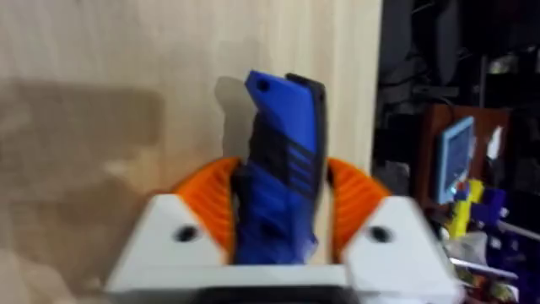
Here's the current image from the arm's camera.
[request] Depth estimate for the screwdriver @ x=283, y=169, please. (in centimetres) Just the number.
[reply] 16.6
[request] Which of the two, the surface at x=450, y=285 or the surface at x=80, y=273, is further from the camera?
[reply] surface at x=80, y=273
[request] How far apart, point to point, are the screwdriver @ x=283, y=169 and the surface at x=150, y=67 (centimetres)? Just the number.
[reply] 8.4
[request] Is the surface at x=133, y=56 or the surface at x=234, y=67 the nearer one?
[reply] surface at x=133, y=56
[request] Is it the case that the surface at x=314, y=270 lies farther from the camera than the surface at x=121, y=98? True or false?
[reply] False
[request] At what distance from the camera does the surface at x=150, y=67 appear (centimetres)? Just the number.
[reply] 15.0
[request] In three-dimensional space, how far apart are the surface at x=121, y=98 and the surface at x=133, y=56 (centimetres)? Just the number.
[reply] 2.0
